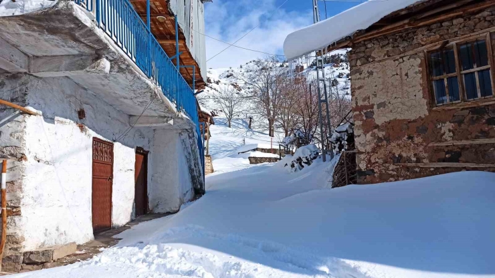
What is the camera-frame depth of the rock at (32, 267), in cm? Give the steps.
Edges: (20, 268), (45, 266)
Real size across the line of sight ≈ 30.1 cm
Apparent size = √((45 − 20)² + (268 − 266)²) = 25 px
Focal length ≈ 340 px
Depth = focal length × real size ÷ apparent size = 340 × 30.1 ÷ 25 = 409.4 cm
